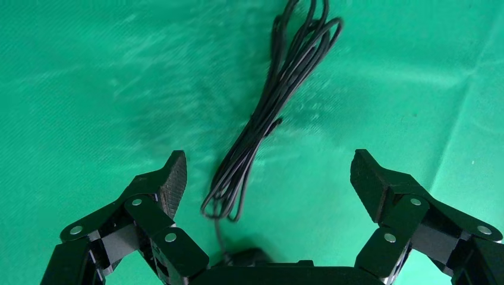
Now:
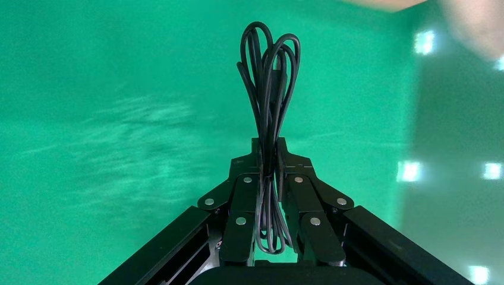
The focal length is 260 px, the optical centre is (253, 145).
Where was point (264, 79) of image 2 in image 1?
moved
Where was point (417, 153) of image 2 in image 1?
out of view
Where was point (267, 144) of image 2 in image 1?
moved
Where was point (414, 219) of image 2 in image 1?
out of view
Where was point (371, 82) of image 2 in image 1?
out of view
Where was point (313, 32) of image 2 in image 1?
out of view
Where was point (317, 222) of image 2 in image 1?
on the gripper
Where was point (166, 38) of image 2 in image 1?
out of view
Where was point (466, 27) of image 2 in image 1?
out of view
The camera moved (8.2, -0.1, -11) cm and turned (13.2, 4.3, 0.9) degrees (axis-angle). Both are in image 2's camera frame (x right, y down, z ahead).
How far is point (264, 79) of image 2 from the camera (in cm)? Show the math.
Same point in image 1: it moved, so can't triangulate
Estimated depth ≈ 13.6 cm
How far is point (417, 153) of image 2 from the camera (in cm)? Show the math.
Same point in image 1: out of view, so can't triangulate
Estimated depth ≈ 37.3 cm
